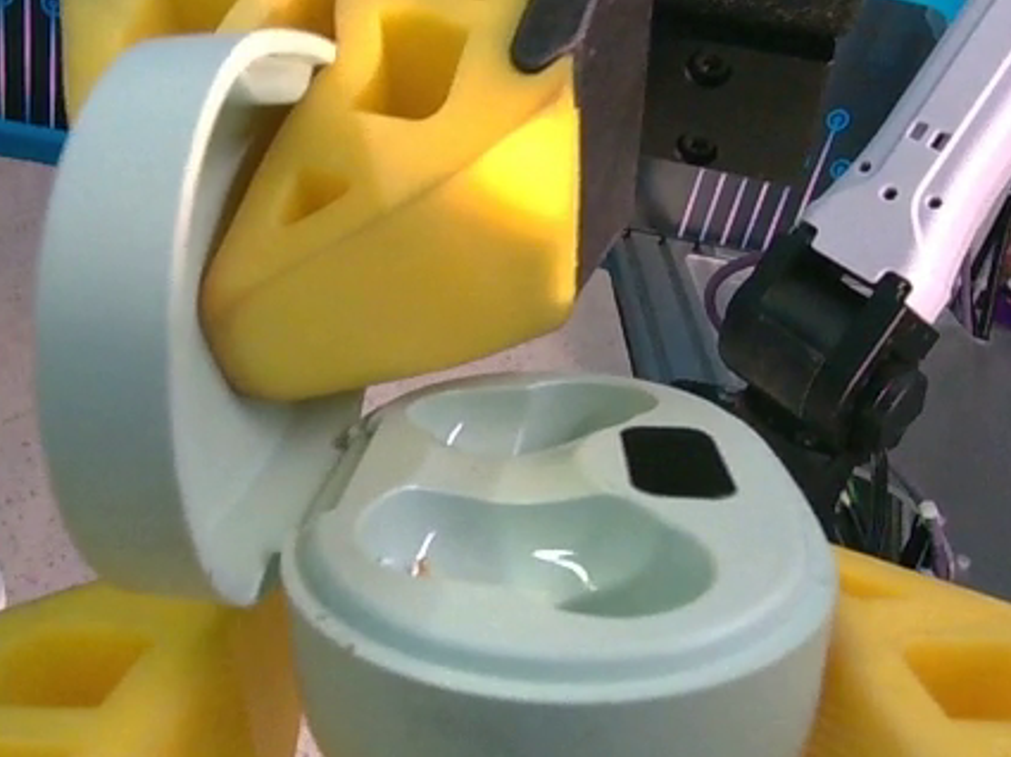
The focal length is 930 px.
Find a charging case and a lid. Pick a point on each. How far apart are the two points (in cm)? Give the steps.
Charging case: pixel (560, 582), depth ≈ 6.2 cm
Lid: pixel (179, 448), depth ≈ 6.3 cm
Difference across the image ≈ 2.7 cm
Depth difference = 6.3 − 6.2 = 0.1 cm
Distance = √(difference across the image² + depth difference²) = √(2.7² + 0.1²) = 2.7 cm
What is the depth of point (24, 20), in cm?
66.7
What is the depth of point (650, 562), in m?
0.06
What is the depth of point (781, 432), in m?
0.44
